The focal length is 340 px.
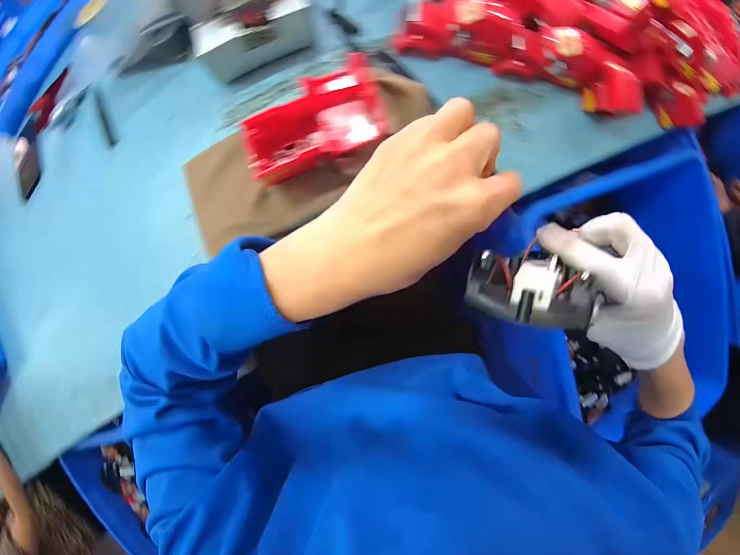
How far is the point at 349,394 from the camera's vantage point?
0.349 metres

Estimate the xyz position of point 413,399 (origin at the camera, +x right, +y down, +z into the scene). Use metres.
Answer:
(0.040, 0.119, 0.308)

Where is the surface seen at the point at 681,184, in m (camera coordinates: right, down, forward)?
(0.533, -0.174, 0.374)

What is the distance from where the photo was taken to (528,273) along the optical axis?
0.564 feet

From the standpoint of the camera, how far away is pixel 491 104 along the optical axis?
34.4 cm

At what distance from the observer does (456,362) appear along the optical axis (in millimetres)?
385

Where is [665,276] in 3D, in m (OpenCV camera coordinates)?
(0.176, -0.002, 0.142)

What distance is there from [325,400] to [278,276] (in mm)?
218

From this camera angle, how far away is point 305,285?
0.540 ft

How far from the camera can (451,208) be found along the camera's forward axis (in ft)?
0.466

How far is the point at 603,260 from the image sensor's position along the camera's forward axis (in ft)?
0.522

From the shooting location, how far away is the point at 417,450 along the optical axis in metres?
0.223

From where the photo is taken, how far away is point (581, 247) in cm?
16.7
